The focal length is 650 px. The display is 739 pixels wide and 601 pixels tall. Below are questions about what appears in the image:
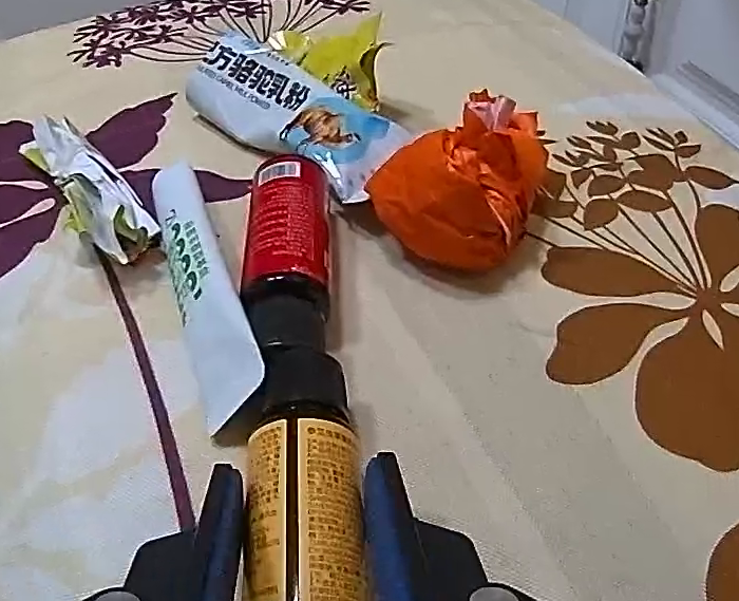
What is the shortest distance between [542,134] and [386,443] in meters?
0.15

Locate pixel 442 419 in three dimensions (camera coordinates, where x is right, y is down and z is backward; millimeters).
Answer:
(18, 29, -154)

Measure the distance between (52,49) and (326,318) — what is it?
0.827 feet

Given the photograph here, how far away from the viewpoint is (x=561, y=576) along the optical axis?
0.13m

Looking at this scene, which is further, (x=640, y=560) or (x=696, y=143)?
(x=696, y=143)

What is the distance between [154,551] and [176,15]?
0.31 metres

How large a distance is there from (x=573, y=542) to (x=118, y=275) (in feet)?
0.47

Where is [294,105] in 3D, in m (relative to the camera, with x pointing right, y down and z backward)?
(-0.025, -0.068, -0.217)

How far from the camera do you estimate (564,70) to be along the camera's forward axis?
0.29m

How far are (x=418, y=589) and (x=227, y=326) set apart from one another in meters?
0.08

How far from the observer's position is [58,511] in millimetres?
129

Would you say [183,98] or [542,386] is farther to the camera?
[183,98]

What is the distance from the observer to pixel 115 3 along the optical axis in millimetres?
936

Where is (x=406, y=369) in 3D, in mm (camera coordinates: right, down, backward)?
(10, 17, -164)

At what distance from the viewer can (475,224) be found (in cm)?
17.1

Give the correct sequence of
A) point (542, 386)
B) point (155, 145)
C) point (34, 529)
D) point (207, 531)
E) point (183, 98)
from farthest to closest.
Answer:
point (183, 98)
point (155, 145)
point (542, 386)
point (34, 529)
point (207, 531)

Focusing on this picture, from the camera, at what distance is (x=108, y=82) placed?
0.27 metres

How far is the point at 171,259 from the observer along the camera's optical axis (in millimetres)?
176

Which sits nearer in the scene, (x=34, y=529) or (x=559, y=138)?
(x=34, y=529)

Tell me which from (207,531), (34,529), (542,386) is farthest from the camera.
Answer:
(542,386)

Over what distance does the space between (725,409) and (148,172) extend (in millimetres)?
203

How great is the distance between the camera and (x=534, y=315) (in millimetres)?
178

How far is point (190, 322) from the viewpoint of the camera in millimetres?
157
